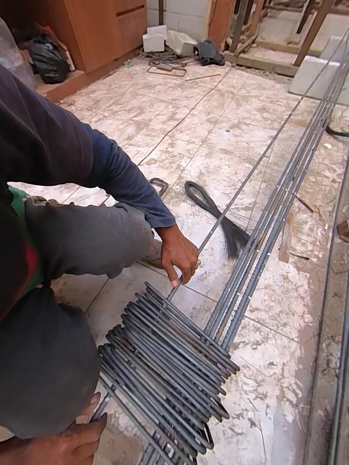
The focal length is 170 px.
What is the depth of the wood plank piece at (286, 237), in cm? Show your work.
Edges: (289, 212), (284, 262)
Real size ~ 21.6 cm
Size in pixels = sqrt((289 - 284)**2 + (262 - 212)**2) = 50 px
Depth = focal length * real size / size in pixels = 170 * 21.6 / 50 = 73.4 cm
